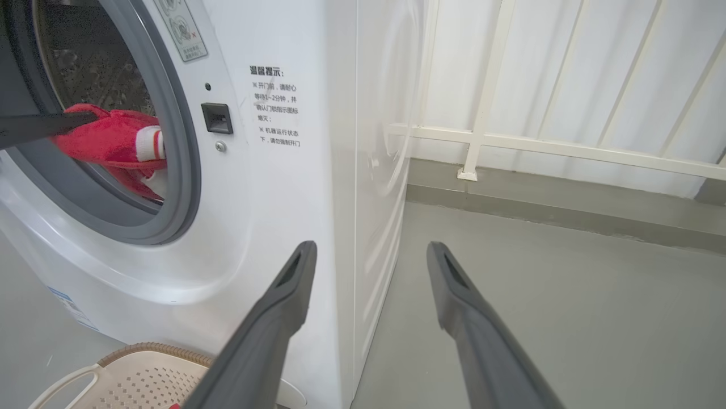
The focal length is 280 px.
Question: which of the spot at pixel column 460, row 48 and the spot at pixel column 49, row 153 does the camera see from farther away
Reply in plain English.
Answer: Out of the spot at pixel column 460, row 48 and the spot at pixel column 49, row 153, the one further from the camera is the spot at pixel column 460, row 48.

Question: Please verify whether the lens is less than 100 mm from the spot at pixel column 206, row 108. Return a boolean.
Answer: False

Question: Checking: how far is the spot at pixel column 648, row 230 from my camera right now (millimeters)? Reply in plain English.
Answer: From where the picture was taken, the spot at pixel column 648, row 230 is about 804 mm away.

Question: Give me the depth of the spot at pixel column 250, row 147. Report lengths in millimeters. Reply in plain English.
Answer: The distance from the camera to the spot at pixel column 250, row 147 comes out to 188 mm.

